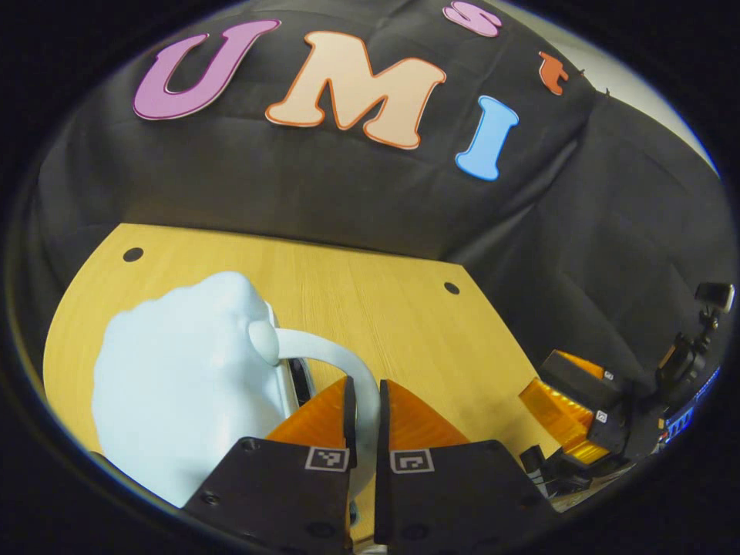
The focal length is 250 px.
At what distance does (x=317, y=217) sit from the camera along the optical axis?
0.567 metres

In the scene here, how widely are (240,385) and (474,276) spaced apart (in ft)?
2.730

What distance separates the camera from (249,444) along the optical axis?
0.059m

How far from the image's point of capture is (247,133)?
0.363 m

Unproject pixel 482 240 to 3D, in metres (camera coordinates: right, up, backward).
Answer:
(0.358, 0.137, -0.724)

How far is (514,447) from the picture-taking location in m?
0.304

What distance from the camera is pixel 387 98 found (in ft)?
1.231

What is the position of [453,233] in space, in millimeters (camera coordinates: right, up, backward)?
(251, 150, -702)

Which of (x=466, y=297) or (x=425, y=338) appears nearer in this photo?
(x=425, y=338)

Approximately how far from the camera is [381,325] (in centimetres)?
48.2

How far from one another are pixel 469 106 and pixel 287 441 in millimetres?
688

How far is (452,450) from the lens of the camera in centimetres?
6.1

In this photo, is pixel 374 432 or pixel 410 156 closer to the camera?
pixel 374 432

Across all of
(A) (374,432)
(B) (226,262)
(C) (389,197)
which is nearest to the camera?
(A) (374,432)

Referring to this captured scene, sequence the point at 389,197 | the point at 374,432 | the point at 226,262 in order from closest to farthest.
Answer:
the point at 374,432, the point at 226,262, the point at 389,197

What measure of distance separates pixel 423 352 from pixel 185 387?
430 mm

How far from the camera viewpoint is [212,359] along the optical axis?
10.9 cm

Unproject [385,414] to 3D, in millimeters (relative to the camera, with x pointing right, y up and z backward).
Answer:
(7, -71, -97)

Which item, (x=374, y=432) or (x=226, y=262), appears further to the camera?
(x=226, y=262)

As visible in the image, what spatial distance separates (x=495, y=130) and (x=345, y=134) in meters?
0.392

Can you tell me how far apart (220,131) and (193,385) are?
19.84 inches

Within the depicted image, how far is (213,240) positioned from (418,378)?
55.7 centimetres

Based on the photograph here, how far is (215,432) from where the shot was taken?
0.080 meters
